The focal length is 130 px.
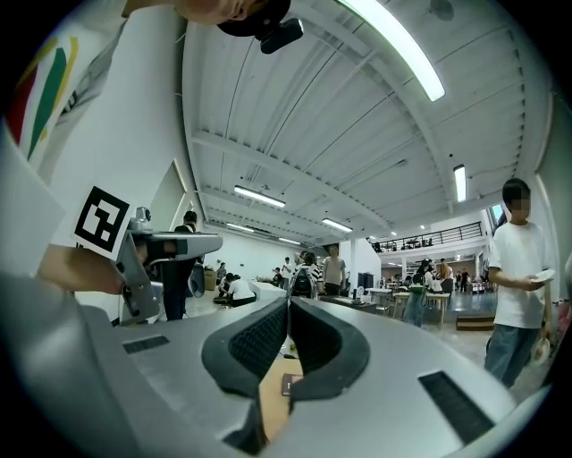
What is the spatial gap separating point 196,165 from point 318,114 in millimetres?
2405

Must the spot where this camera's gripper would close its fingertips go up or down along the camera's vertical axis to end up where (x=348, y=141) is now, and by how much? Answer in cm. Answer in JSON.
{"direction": "up", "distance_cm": 128.8}

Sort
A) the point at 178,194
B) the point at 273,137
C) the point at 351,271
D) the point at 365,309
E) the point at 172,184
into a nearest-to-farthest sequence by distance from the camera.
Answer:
the point at 365,309 → the point at 273,137 → the point at 172,184 → the point at 178,194 → the point at 351,271

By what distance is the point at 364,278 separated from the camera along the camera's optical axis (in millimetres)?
4931

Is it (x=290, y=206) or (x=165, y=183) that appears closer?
(x=165, y=183)

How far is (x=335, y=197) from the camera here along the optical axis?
8.948 ft

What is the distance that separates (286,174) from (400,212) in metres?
3.224

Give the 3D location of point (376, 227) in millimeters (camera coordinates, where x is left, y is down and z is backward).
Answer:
(-3010, -66, -4132)

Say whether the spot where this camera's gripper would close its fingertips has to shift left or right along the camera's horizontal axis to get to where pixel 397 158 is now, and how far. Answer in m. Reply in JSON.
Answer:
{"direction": "right", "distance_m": 1.707}

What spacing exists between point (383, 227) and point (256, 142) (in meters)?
4.416

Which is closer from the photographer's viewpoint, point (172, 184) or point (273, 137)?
point (273, 137)

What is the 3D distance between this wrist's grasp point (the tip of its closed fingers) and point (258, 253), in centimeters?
587.2

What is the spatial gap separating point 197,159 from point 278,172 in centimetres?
171.5

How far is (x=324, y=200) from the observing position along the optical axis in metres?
3.246

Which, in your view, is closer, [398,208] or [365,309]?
[365,309]

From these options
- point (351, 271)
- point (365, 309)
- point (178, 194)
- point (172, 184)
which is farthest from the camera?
point (351, 271)

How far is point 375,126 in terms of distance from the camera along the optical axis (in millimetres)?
1281

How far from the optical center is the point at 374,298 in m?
3.673

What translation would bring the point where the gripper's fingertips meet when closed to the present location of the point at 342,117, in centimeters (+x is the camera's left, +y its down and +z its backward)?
(-66.9, -141.3, -119.4)

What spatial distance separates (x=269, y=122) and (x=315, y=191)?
1.769m

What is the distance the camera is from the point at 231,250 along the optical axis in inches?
205.78

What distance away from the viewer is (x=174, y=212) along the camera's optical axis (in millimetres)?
2650

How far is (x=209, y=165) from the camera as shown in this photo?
245.8cm

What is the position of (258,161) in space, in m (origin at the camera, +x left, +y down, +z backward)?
(0.478, -1.105, -2.034)

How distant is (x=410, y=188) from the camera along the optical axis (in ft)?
6.985

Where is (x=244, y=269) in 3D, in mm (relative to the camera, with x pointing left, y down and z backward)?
(1813, 1663, -5342)

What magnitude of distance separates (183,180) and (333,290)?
4.281 m
